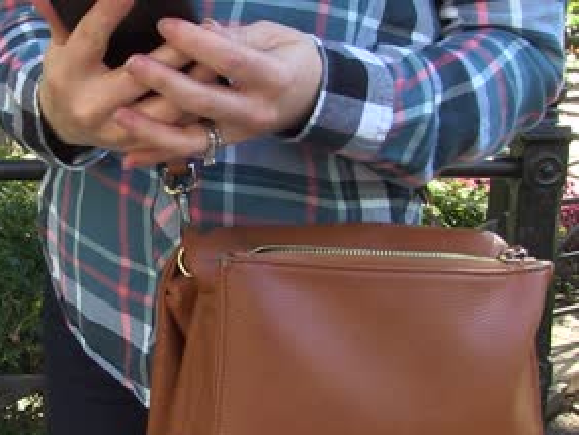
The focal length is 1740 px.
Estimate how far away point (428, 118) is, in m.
1.185
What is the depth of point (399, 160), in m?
1.197
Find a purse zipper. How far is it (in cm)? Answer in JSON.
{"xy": [361, 251], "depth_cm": 118.5}
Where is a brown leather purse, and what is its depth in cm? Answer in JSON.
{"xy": [347, 361], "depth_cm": 115.8}
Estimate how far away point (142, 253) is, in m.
1.305
